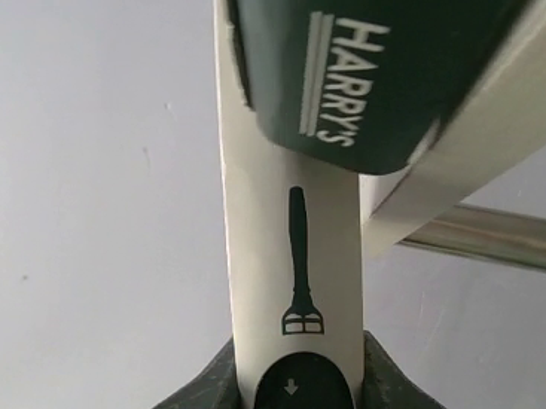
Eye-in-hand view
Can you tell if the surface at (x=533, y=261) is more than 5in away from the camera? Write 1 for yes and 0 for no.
1
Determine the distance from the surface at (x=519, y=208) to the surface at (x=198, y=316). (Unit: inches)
13.1in.
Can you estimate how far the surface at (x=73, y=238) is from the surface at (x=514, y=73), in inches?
22.4in.
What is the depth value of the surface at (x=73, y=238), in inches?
23.2in.
